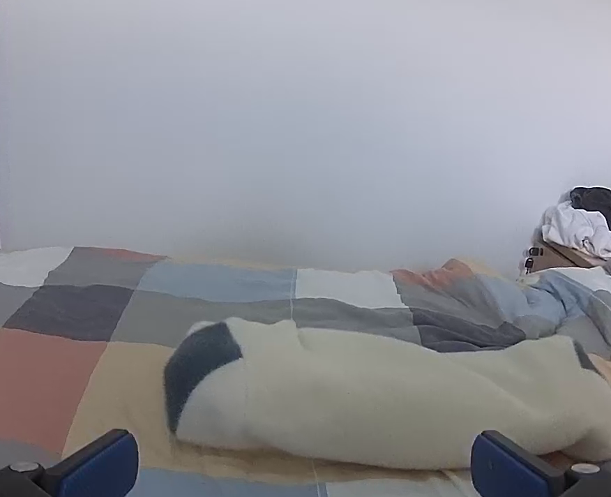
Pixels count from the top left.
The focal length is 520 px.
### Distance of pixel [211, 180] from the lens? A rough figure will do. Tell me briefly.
Close to 136 cm.

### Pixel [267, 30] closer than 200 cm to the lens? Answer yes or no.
yes

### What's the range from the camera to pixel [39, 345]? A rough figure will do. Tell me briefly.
Maybe 64 cm.

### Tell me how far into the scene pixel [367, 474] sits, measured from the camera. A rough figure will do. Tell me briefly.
Pixel [367, 474] sits about 47 cm away.

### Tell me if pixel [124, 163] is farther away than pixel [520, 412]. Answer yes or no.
yes

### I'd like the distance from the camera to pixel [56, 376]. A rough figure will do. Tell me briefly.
That's 58 cm.

